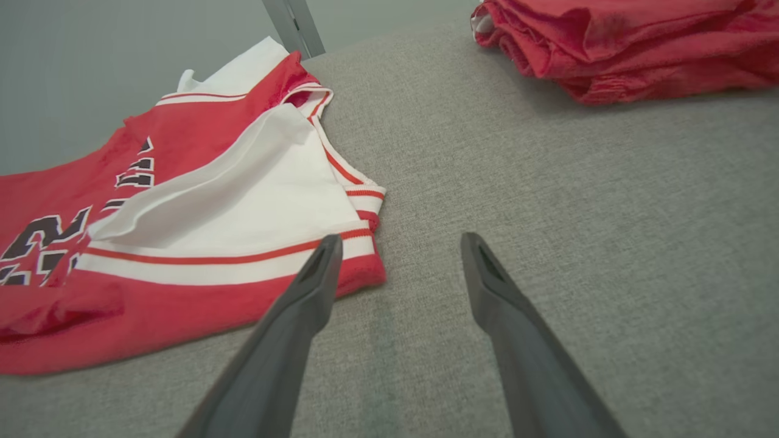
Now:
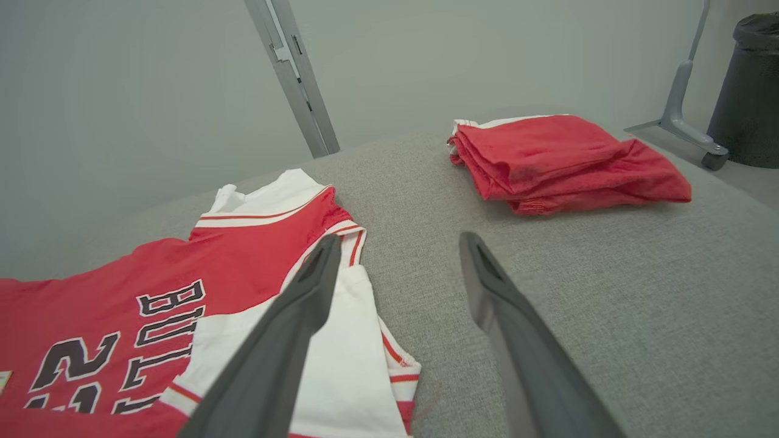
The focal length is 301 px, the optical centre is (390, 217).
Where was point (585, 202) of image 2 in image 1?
[686, 82]
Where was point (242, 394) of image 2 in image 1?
on the gripper
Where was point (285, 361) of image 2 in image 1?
on the gripper
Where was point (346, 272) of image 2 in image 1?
[337, 191]
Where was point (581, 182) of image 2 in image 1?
[690, 47]
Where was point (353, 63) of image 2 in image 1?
out of view
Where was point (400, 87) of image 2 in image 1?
out of view
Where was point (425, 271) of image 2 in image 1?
[450, 187]
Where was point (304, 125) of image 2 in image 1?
[283, 29]
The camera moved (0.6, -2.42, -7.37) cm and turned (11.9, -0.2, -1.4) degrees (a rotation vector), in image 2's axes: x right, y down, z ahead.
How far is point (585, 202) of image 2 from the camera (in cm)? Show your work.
Same point in image 1: (686, 82)
Lens distortion: too large to triangulate
Estimated depth ≈ 24.2 cm
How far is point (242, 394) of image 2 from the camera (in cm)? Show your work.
Same point in image 1: it moves with the camera, so can't triangulate
Estimated depth ≈ 5.7 cm
